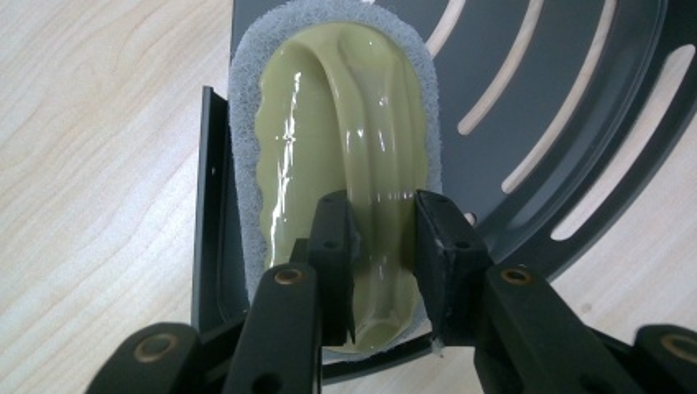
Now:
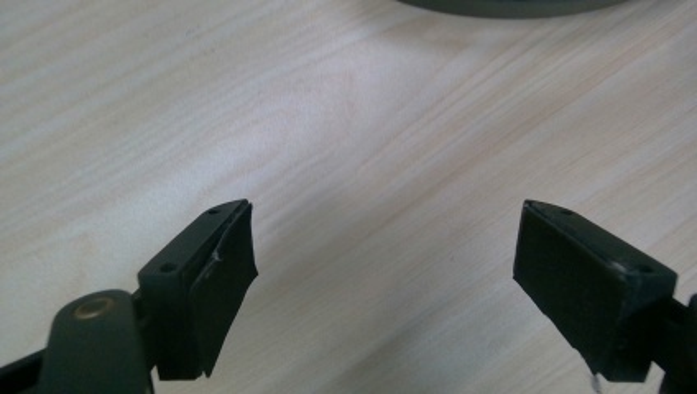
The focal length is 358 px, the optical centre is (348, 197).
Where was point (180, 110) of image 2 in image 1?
out of view
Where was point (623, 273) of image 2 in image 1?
on the gripper
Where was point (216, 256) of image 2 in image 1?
on the gripper
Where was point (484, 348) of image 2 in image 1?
out of view
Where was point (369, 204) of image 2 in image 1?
out of view
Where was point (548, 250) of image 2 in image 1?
on the gripper
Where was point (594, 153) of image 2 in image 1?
out of view
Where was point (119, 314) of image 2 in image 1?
on the gripper
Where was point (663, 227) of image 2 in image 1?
out of view
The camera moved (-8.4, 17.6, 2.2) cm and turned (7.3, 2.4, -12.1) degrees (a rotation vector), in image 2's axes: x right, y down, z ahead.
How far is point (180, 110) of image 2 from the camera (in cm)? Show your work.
Same point in image 1: out of view, so can't triangulate
Estimated depth ≈ 14.2 cm
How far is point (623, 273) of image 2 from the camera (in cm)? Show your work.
Same point in image 1: it moves with the camera, so can't triangulate
Estimated depth ≈ 6.3 cm
